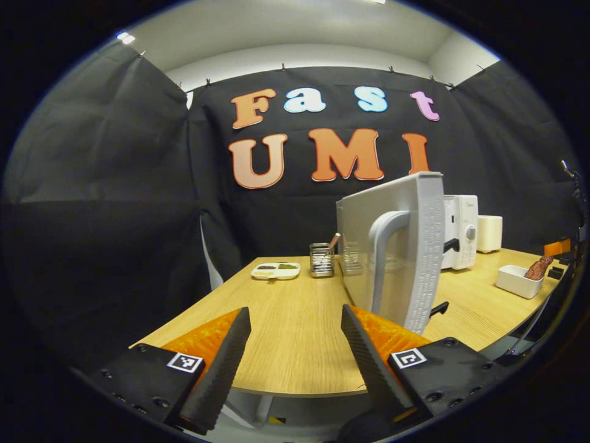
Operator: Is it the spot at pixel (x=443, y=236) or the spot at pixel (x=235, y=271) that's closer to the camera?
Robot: the spot at pixel (x=443, y=236)
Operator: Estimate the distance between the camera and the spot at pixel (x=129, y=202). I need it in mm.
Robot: approximately 531 millimeters
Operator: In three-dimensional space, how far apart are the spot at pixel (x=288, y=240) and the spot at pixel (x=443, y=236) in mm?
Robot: approximately 889 millimeters
